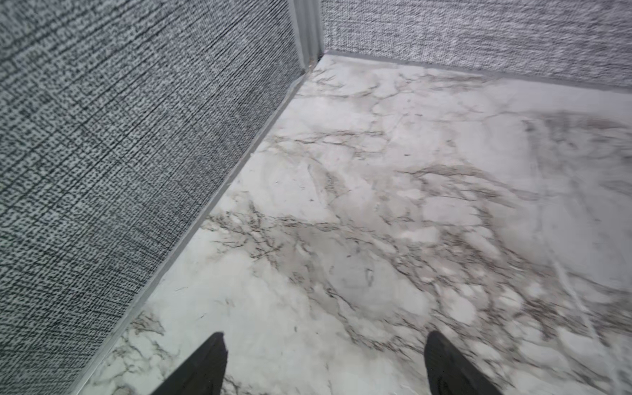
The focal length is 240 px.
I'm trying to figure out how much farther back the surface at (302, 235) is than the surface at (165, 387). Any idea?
200 millimeters
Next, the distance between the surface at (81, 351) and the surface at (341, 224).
316 millimeters
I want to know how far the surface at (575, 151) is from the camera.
272 millimeters
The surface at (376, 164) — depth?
301 millimeters
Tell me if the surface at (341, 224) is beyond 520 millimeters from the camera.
nope
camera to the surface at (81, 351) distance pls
261 millimeters
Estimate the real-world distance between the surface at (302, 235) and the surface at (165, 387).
202 millimeters
